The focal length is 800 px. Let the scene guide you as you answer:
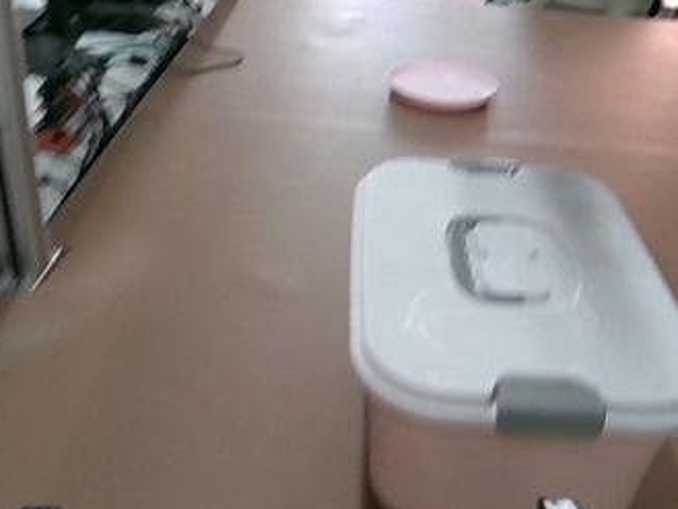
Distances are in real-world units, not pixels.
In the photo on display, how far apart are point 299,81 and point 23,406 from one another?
2.656 feet

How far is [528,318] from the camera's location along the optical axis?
545mm

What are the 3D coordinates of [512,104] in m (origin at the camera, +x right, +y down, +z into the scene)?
(0.287, -0.251, 1.309)

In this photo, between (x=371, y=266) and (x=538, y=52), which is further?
(x=538, y=52)

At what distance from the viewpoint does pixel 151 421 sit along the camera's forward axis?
0.665 m

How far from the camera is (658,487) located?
24.74 inches

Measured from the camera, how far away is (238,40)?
1500 mm

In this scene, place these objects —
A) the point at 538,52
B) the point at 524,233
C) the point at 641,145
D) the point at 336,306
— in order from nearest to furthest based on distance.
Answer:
1. the point at 524,233
2. the point at 336,306
3. the point at 641,145
4. the point at 538,52

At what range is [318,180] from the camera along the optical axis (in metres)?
1.038

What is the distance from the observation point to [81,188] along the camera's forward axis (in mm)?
983

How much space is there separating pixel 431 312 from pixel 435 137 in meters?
0.671

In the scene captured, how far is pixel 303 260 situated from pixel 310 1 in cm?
106.7

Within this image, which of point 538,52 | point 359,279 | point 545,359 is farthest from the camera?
point 538,52

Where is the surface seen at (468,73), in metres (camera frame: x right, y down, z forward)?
(0.221, -0.310, 1.342)

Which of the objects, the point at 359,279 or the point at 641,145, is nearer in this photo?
the point at 359,279

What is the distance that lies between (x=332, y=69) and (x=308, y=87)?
107 millimetres

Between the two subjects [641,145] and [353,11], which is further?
[353,11]

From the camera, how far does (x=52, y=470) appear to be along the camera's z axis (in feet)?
2.027

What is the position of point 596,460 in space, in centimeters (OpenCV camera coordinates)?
(16.2, 12.9, 50.5)

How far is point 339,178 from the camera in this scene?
3.436ft

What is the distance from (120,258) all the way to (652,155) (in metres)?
0.772

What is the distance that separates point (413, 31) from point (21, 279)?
3.460 feet

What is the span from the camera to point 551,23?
5.653 ft
